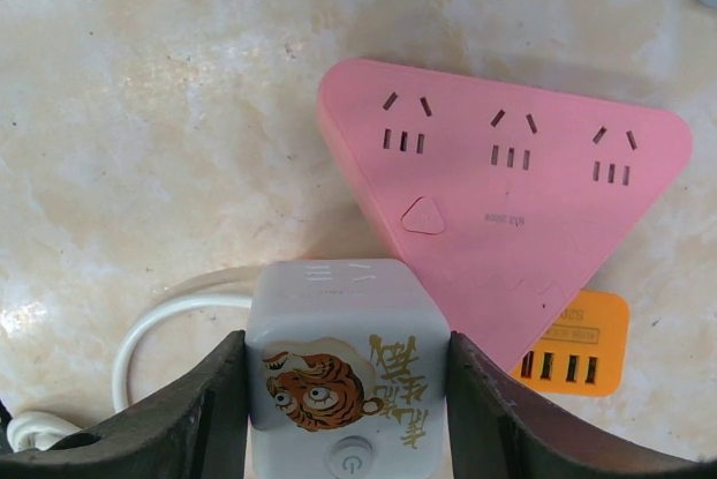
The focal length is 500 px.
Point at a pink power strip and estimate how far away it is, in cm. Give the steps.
Pixel: (508, 176)
Edge pixels: (375, 61), (605, 256)
Size in pixels = sqrt((605 - 375)**2 + (256 - 61)**2) = 302 px
Physical size ~ 11.8 cm
Depth = focal length * physical size / size in pixels = 500 * 11.8 / 302 = 19.5 cm
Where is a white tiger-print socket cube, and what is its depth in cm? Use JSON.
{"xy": [348, 329], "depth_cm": 13.0}
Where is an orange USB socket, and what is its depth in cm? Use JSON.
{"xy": [573, 361], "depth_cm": 22.9}
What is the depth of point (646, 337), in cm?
27.4
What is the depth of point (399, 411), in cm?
13.9
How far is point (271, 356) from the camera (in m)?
0.13
